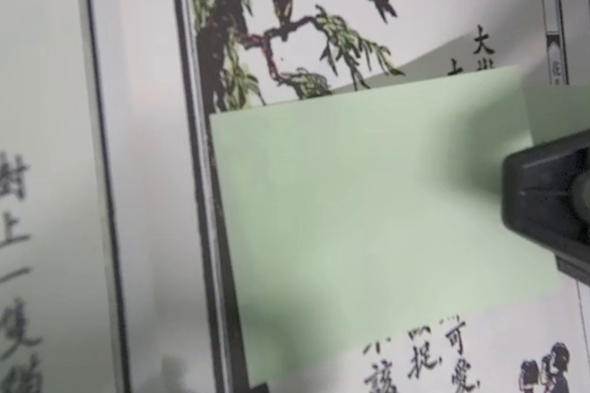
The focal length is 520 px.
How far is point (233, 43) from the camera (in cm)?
11.0
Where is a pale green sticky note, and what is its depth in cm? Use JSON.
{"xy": [360, 183], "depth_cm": 12.2}
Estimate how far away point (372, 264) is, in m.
0.122
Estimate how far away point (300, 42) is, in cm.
11.8
